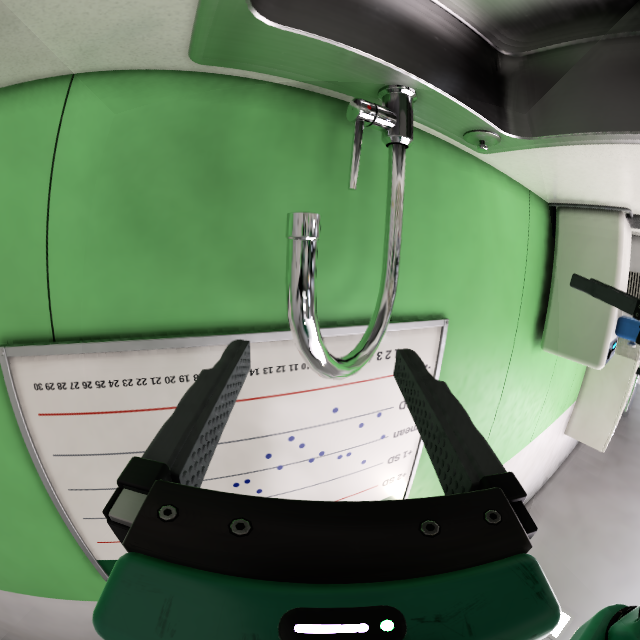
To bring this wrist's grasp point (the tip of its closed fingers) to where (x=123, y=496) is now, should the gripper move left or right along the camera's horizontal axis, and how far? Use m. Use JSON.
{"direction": "left", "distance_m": 0.050}

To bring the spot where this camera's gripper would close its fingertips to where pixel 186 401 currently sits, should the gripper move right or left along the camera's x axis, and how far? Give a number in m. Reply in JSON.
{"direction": "left", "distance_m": 0.051}

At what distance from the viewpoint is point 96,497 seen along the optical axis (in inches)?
12.53

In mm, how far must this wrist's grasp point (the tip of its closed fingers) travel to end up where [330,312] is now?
272

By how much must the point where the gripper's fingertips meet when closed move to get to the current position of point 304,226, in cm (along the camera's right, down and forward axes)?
(-1.3, -8.6, 3.5)

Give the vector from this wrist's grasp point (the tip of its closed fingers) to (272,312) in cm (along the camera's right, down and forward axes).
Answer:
(-6.4, -3.1, 22.9)

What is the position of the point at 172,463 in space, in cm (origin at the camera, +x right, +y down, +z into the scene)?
(-4.1, 4.0, 7.2)

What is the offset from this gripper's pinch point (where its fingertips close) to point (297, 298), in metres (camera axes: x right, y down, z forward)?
(-0.018, -0.037, 0.049)

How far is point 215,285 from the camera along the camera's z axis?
0.354 metres

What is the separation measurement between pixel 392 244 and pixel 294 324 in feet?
0.649

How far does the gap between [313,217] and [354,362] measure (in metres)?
0.161

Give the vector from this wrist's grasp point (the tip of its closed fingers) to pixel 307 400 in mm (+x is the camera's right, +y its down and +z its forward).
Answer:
(-21, 100, 279)

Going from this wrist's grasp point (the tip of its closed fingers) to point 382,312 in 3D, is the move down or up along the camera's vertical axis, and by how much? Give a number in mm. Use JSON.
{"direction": "up", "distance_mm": 31}

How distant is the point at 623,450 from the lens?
1.811 meters

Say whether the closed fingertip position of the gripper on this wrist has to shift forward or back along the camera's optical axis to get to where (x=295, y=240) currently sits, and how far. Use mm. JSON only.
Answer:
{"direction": "forward", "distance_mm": 40}

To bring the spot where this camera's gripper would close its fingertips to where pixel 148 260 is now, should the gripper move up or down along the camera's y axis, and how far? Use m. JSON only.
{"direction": "up", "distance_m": 0.090}

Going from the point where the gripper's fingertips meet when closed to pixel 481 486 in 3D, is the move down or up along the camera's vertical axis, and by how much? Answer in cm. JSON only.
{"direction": "down", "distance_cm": 2.6}

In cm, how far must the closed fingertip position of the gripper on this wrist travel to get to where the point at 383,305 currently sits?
22.0

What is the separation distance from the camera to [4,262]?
218 millimetres

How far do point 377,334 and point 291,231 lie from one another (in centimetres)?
19.0
